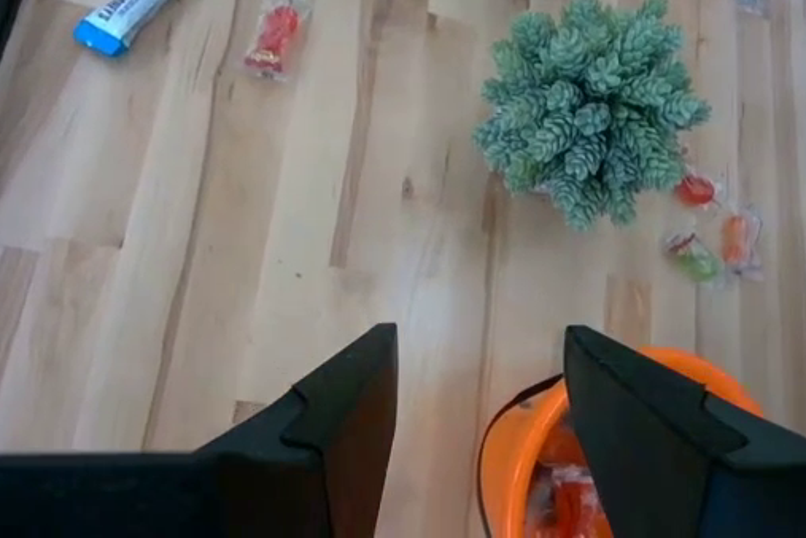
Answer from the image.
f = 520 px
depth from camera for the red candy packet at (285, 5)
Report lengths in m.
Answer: 0.387 m.
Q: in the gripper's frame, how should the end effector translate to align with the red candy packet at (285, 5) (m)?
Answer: Left: 0.126 m, up: 0.101 m.
